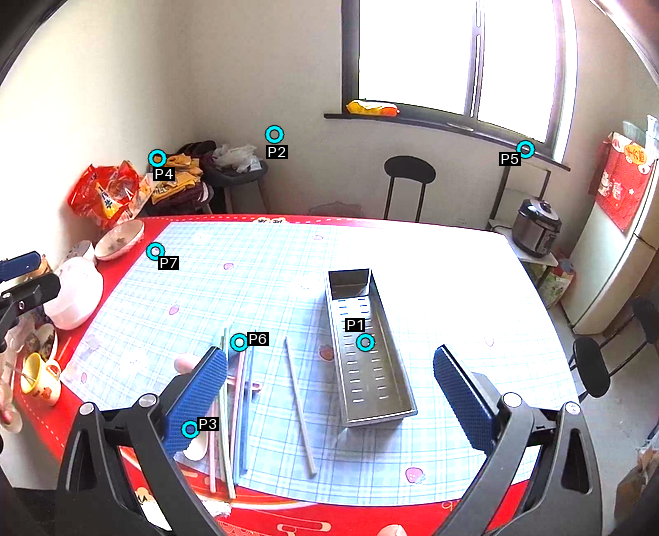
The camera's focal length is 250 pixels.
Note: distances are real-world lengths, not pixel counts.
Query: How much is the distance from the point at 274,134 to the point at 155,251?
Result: around 91.6 centimeters
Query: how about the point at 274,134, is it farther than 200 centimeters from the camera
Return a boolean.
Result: false
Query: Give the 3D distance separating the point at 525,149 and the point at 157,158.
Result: around 196.5 centimeters
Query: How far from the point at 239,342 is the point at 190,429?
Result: around 32.8 centimeters
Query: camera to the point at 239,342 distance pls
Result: around 38.3 centimeters
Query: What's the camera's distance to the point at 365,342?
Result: around 40.5 centimeters
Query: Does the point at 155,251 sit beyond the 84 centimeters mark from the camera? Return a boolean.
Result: false
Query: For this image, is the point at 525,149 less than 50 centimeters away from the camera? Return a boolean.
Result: false
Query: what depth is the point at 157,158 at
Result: around 89.2 centimeters
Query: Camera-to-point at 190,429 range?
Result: around 7.3 centimeters
